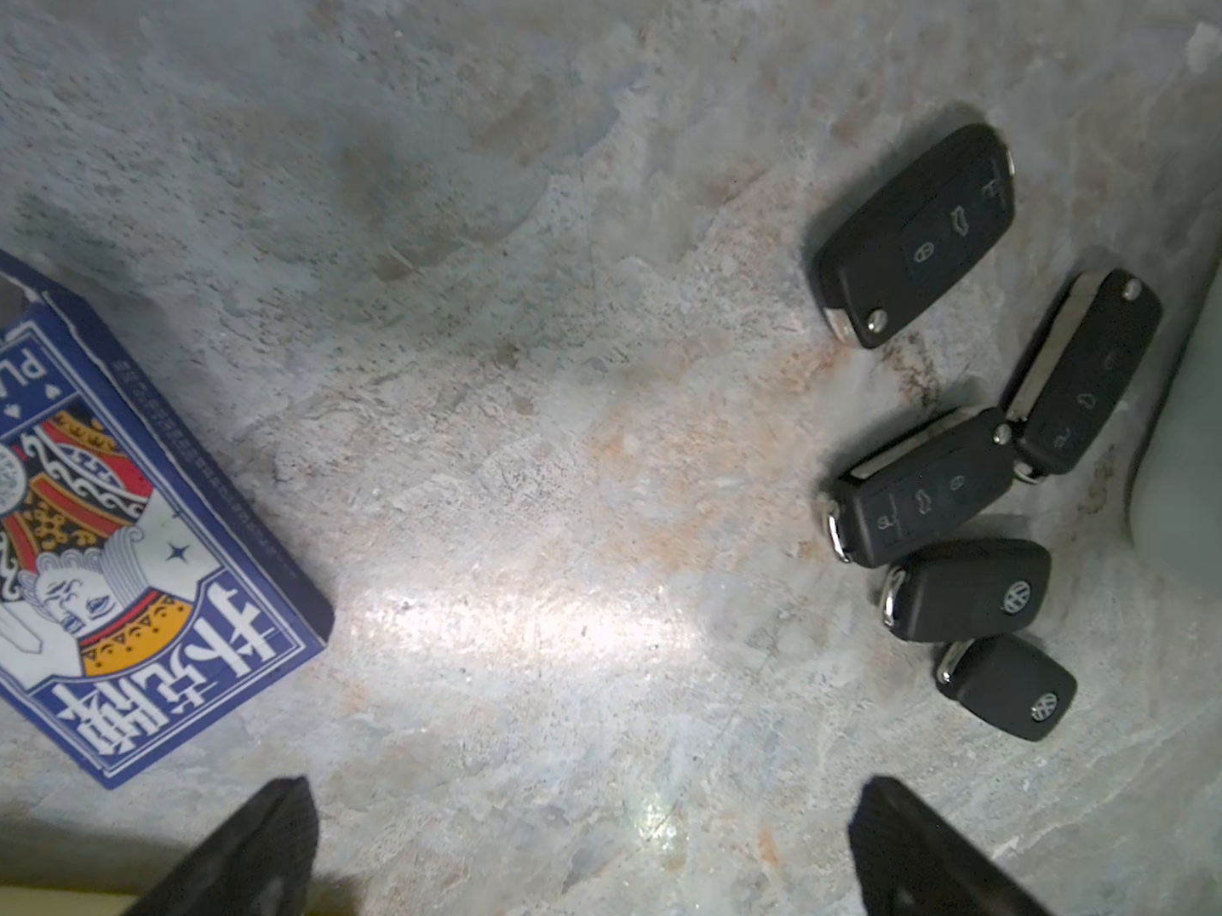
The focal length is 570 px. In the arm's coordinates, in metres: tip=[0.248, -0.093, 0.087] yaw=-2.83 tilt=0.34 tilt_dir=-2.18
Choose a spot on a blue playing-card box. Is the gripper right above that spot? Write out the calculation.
Blue playing-card box: at (37, 533)
Going straight down, the gripper lands at: (506, 588)
Gap right in the image ~ -0.096 m
Gap up in the image ~ 0.033 m
Image right, in the arm's axes = (cos(yaw), sin(yaw)) = (cos(-2.83), sin(-2.83)) = (-0.952, -0.307)
Image up, in the arm's axes = (-sin(yaw), cos(yaw)) = (0.307, -0.952)
Move = gap right * image right + gap up * image up = -0.096 * (-0.952, -0.307) + 0.033 * (0.307, -0.952) = (0.102, -0.002) m
Goal = tip + move = (0.248, -0.093) + (0.102, -0.002) = (0.350, -0.095) m
Distance to move = sqrt(0.102**2 + (-0.002)**2) = 0.102 m
Lined up (within 0.02 m)? 0.102 >= 0.02, so no
